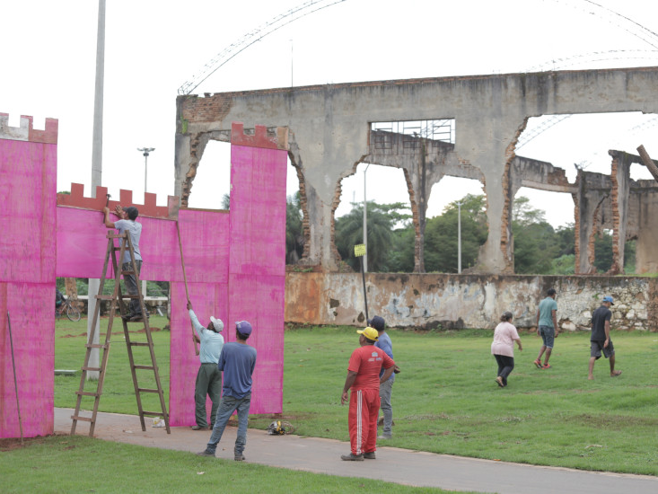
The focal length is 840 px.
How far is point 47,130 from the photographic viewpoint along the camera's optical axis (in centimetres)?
1146

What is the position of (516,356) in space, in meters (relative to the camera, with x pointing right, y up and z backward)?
(4.39, -2.55, -19.69)

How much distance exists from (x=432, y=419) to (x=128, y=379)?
7.62 metres

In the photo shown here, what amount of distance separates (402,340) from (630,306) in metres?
6.70

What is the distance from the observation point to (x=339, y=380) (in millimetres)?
17489

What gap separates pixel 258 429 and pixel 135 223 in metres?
3.51

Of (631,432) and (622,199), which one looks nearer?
(631,432)

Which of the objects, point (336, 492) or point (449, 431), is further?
point (449, 431)

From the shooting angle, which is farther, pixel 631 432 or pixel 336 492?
pixel 631 432

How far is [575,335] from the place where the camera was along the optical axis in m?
24.7

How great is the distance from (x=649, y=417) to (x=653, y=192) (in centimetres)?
3143

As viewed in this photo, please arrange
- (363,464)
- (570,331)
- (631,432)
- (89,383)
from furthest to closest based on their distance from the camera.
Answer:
(570,331) > (89,383) > (631,432) > (363,464)

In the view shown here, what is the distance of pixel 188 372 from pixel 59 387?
16.7 ft

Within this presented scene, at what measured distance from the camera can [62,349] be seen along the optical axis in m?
22.0

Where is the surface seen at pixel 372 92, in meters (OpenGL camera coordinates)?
(1.48, 5.20, -28.15)

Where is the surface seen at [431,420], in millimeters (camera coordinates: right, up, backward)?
(1551, -2633, -12727)

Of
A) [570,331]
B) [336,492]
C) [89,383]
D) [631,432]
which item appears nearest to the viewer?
[336,492]

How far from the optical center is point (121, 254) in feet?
37.1

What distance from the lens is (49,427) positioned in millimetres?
11150

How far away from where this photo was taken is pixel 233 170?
13440 millimetres

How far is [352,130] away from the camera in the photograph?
28.5 meters

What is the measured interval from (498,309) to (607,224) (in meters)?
20.8

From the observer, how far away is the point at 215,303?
13140 mm
